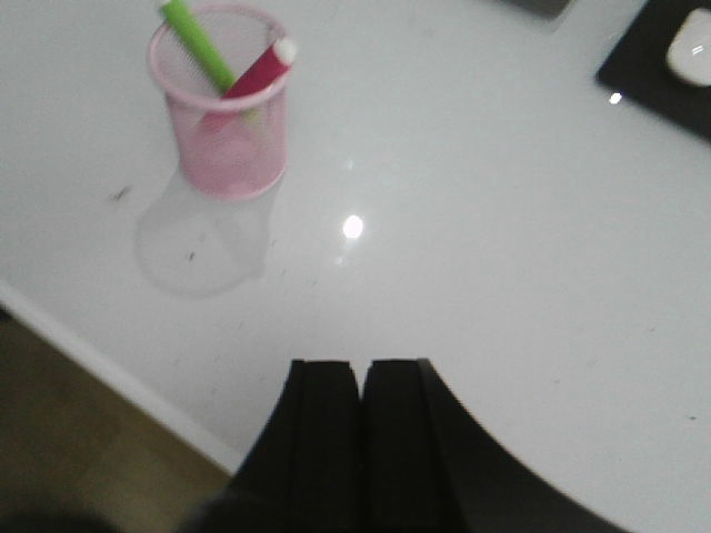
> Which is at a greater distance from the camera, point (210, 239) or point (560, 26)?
Point (560, 26).
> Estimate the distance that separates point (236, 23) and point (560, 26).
~345 millimeters.
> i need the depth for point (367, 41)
~512 millimeters.
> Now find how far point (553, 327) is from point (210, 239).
~250 millimeters.
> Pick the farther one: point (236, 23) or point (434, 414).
Point (236, 23).
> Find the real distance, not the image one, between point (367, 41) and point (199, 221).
~242 millimeters.
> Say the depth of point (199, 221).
~399 millimeters.
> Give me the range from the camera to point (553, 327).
~384 millimeters.
